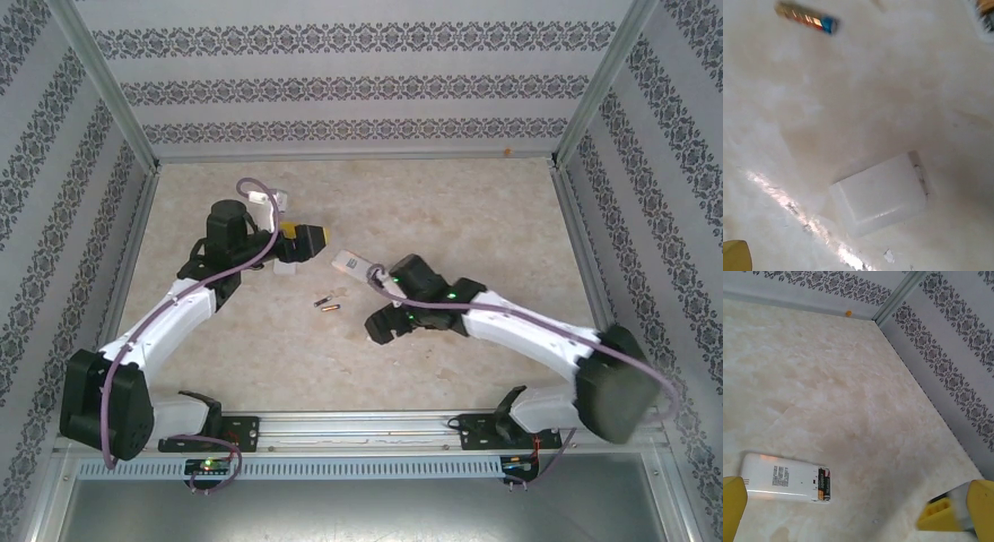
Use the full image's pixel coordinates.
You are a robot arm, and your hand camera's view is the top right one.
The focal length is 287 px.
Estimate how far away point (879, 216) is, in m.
0.178
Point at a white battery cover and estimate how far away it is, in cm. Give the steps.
Position in the image: (878, 193)
Edges: (841, 213), (924, 178)
Size in the image = sqrt((924 - 841)**2 + (213 - 178)**2) = 90 px
Real size ~ 5.8 cm
Distance from the camera = focal length * real size / size in the image = 287 * 5.8 / 90 = 18.5 cm
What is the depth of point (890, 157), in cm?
17.9
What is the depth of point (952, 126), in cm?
17.3
